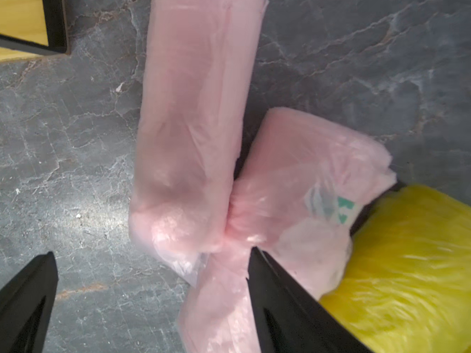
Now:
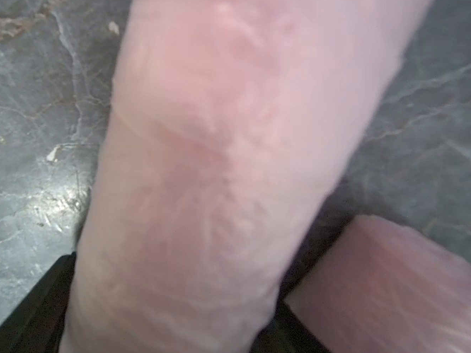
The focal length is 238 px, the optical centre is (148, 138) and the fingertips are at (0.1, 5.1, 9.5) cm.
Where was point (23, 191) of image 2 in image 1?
[99, 112]
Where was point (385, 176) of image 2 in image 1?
[318, 100]
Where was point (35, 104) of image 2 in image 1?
[113, 57]
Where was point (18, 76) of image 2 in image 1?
[106, 41]
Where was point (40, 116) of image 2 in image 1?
[115, 64]
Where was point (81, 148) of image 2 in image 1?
[136, 83]
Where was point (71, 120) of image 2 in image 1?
[132, 66]
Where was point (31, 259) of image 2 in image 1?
[97, 160]
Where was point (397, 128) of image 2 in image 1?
[321, 69]
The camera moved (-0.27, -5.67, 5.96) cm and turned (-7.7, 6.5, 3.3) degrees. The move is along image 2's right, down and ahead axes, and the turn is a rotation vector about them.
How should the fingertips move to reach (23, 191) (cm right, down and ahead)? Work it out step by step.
In image 1: (99, 112)
Lens distortion: small
With the camera's turn undone = (99, 112) rotated by (7.7, -6.5, -3.3) degrees = (66, 81)
Disparity in y = 81 − 191 = -110 px
Pixels from centre = 81 − 138 = -57 px
Depth = (focal length × move down − pixels from centre × move ahead) / disparity = (238 × (-5.67) − (-57) × 5.96) / (-110) = (-1349.46 − (-339.72)) / (-110) = -1009.74 / (-110) = 9.2 cm
Right of the camera ≈ -4.9 cm
Down from the camera ≈ 1.9 cm
From the fingertips = (right, down, depth) − fingertips = (-4.9, 1.9, 9.2) − (0.1, 5.1, 9.5) = (-5.0, -3.2, -0.3) cm
Between the fingers? no
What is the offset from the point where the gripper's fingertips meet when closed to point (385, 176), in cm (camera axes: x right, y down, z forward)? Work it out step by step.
In image 1: (318, 100)
Lens distortion: small
With the camera's turn undone = (318, 100) rotated by (7.7, -6.5, -3.3) degrees = (282, 61)
Disparity in y = 61 − 176 = -115 px
Pixels from centre = 61 − 138 = -77 px
Depth = (focal length × move down − pixels from centre × move ahead) / disparity = (238 × (-5.67) − (-77) × 5.96) / (-115) = (-1349.46 − (-458.92)) / (-115) = -890.54 / (-115) = 7.7 cm
Right of the camera = (x − centre x) × depth / focal length = (385 − 148) × 7.7 / 238 = 7.7 cm
Down from the camera = (y − centre y) × depth / focal length = (176 − 138) × 7.7 / 238 = 1.2 cm
From the fingertips = (right, down, depth) − fingertips = (7.7, 1.2, 7.7) − (0.1, 5.1, 9.5) = (7.6, -3.9, -1.8) cm
Between the fingers? no
